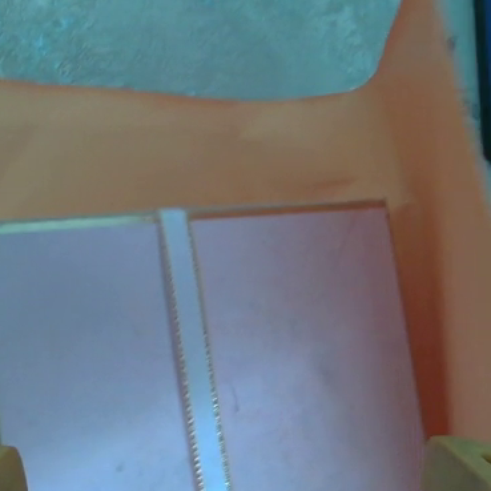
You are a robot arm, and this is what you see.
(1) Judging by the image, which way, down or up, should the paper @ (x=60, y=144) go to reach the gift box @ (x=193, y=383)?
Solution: down
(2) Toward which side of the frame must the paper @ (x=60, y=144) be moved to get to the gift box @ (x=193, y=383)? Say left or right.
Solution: right
